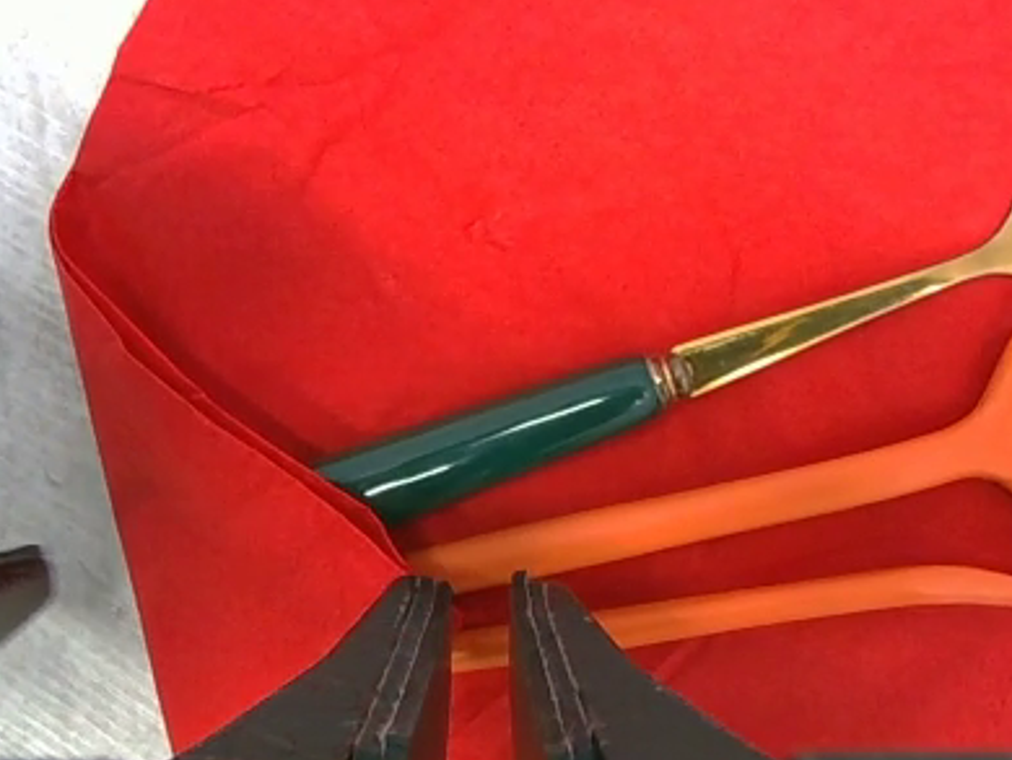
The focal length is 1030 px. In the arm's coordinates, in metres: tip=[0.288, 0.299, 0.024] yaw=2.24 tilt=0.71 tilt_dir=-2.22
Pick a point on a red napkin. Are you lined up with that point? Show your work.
Red napkin: at (470, 118)
Going straight down, the gripper lands at: (474, 567)
Offset right in the image ≈ -0.002 m
Offset up in the image ≈ 0.068 m
Image right, in the arm's axes = (cos(yaw), sin(yaw)) = (cos(2.24), sin(2.24)) = (-0.620, 0.784)
Image up, in the arm's axes = (-sin(yaw), cos(yaw)) = (-0.784, -0.620)
Move = offset right × image right + offset up × image up = -0.002 × (-0.620, 0.784) + 0.068 × (-0.784, -0.620) = (-0.052, -0.044) m
Goal = tip + move = (0.288, 0.299) + (-0.052, -0.044) = (0.236, 0.255) m
Distance to move = √((-0.052)² + (-0.044)²) = 0.068 m
Lined up (within 0.02 m)? 0.068 ≥ 0.02, so no
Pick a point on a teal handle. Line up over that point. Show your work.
Teal handle: at (413, 473)
Going straight down, the gripper lands at: (474, 567)
Offset right in the image ≈ -0.010 m
Offset up in the image ≈ 0.015 m
Image right, in the arm's axes = (cos(yaw), sin(yaw)) = (cos(2.24), sin(2.24)) = (-0.620, 0.784)
Image up, in the arm's axes = (-sin(yaw), cos(yaw)) = (-0.784, -0.620)
Move = offset right × image right + offset up × image up = -0.010 × (-0.620, 0.784) + 0.015 × (-0.784, -0.620) = (-0.006, -0.017) m
Goal = tip + move = (0.288, 0.299) + (-0.006, -0.017) = (0.282, 0.282) m
Distance to move = √((-0.006)² + (-0.017)²) = 0.018 m
Lined up already (within 0.02 m)? 0.018 < 0.02, so yes
